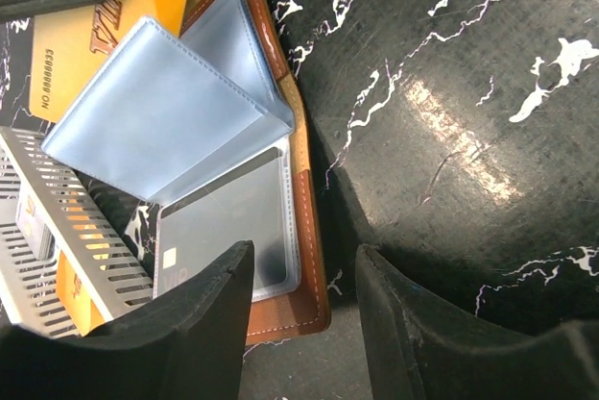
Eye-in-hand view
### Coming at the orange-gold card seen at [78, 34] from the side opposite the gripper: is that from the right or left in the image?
left

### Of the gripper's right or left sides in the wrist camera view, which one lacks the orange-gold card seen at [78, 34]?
right

